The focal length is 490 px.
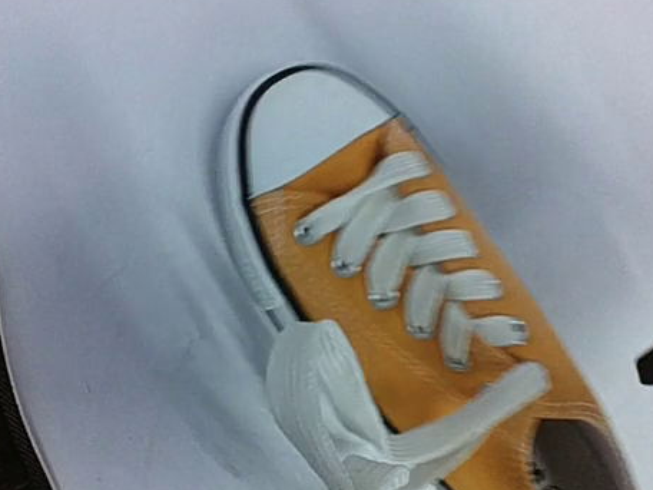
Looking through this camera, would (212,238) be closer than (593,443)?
No

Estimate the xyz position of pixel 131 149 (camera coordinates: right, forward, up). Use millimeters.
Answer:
(-87, 203, 43)

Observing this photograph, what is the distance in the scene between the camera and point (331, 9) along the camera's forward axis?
0.749 feet

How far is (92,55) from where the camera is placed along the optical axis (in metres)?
0.208

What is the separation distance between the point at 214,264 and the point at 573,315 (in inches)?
6.76

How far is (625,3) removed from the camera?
26.5cm

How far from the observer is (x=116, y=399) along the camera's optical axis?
0.603 feet

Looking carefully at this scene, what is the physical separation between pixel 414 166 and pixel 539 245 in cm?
9.5

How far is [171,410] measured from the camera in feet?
0.611

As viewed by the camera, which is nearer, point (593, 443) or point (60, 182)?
point (593, 443)

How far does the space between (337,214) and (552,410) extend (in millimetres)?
97

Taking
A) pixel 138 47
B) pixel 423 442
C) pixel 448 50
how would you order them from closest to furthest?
pixel 423 442, pixel 138 47, pixel 448 50

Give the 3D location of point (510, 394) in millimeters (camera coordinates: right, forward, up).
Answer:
(58, 142, -47)

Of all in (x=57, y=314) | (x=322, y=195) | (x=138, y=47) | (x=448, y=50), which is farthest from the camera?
(x=448, y=50)

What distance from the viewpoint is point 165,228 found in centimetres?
19.9

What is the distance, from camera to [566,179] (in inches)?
9.07

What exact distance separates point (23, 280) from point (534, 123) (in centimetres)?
25.8

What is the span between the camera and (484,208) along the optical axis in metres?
0.220

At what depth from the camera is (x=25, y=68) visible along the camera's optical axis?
20.2cm

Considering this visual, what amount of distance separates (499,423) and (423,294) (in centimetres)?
5.0

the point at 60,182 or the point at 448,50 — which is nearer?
the point at 60,182

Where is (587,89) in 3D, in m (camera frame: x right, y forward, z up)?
(0.149, 0.244, 0.092)

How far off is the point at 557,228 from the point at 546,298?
0.120ft
